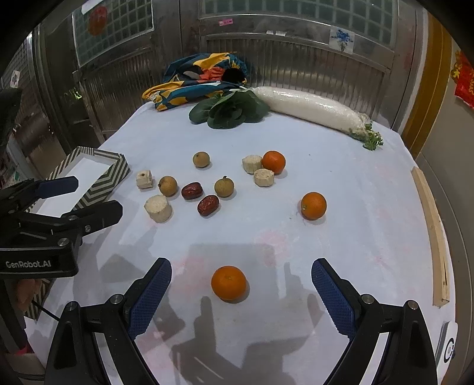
If this image were a map with north pointing down, which of the small orange at [227, 282] or the large orange at [274, 160] would lie further north?
=> The small orange
When a scanner sweeps this picture from top to bottom, does it reach the large orange at [274, 160] later than the small orange at [227, 282]?
=> No
